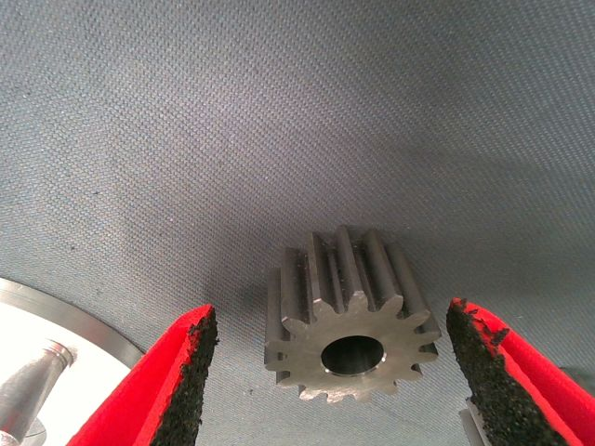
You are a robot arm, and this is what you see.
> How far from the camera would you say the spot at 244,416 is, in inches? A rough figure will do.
Around 5 inches.
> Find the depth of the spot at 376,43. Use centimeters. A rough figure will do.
7 centimeters or so.
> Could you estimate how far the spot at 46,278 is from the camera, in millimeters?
I'd estimate 97 millimeters.
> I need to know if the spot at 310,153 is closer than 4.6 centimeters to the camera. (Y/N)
N
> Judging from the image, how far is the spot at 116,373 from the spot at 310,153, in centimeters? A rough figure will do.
Roughly 9 centimeters.
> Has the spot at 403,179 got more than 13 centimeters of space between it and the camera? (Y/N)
N
